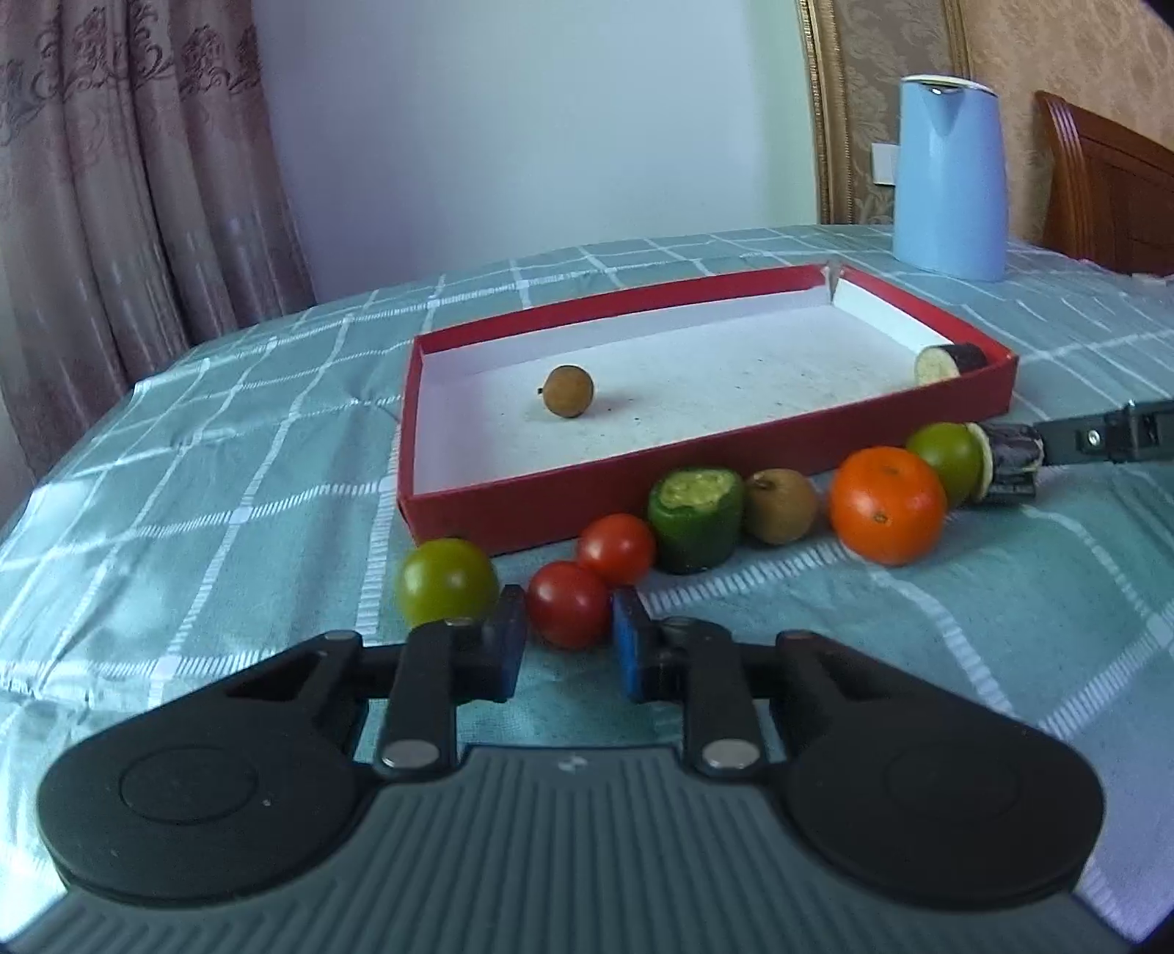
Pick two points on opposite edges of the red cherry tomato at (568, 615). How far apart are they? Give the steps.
True size ≈ 2.5 cm
Edge pixels: (568, 561), (568, 649)
Size in pixels = 649 - 561 = 88 px
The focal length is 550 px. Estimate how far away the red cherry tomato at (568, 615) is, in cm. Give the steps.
Depth = focal length * true size / size in pixels = 550 * 2.5 / 88 = 15.6 cm
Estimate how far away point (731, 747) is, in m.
0.06
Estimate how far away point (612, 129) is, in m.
1.01
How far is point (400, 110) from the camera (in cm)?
100.6
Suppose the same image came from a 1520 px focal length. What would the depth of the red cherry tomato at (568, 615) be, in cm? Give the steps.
Depth = focal length * true size / size in pixels = 1520 * 2.5 / 88 = 43.2 cm
